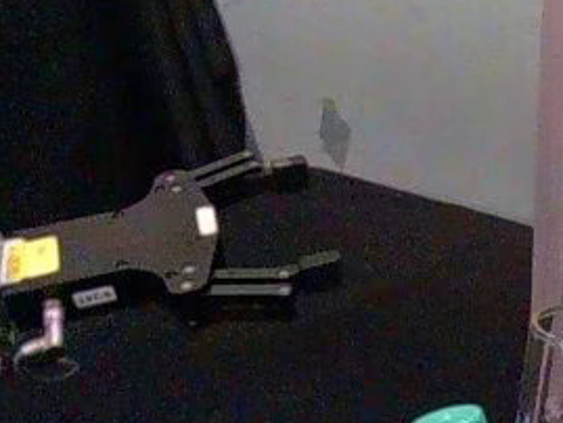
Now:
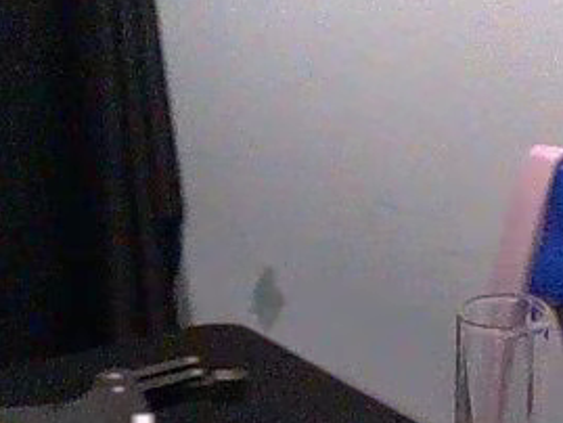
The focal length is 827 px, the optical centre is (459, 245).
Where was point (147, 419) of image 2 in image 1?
[209, 212]
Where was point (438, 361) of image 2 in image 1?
[513, 148]
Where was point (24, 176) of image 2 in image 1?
[72, 58]
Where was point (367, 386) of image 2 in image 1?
[447, 195]
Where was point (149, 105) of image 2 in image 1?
out of view
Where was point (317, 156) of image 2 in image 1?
out of view
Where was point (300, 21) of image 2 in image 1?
out of view
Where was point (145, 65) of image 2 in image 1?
out of view
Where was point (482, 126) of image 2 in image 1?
out of view
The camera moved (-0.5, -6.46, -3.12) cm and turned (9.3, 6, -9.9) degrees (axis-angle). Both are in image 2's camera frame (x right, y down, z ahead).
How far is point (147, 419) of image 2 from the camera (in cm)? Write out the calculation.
Match in image 1: (209, 212)
Lens distortion: small
With the camera's turn undone = (209, 212) rotated by (-9.3, -6, 9.9) degrees = (109, 295)
Parallax in y = 295 − 419 = -124 px
Pixels from centre = 295 − 245 = 50 px
Depth = (focal length × move down − pixels from centre × move ahead) ÷ parallax = (827 × (-6.46) − 50 × (-3.12)) ÷ (-124) = (-5342.42 − (-156)) ÷ (-124) = -5186.42 ÷ (-124) = 41.8 cm
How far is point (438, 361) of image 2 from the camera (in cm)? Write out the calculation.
Match in image 1: (513, 148)
Lens distortion: small
With the camera's turn undone = (513, 148) rotated by (-9.3, -6, 9.9) degrees = (431, 285)
Parallax in y = 285 − 361 = -76 px
Pixels from centre = 285 − 245 = 40 px
Depth = (focal length × move down − pixels from centre × move ahead) ÷ parallax = (827 × (-6.46) − 40 × (-3.12)) ÷ (-76) = (-5342.42 − (-124.8)) ÷ (-76) = -5217.62 ÷ (-76) = 68.7 cm
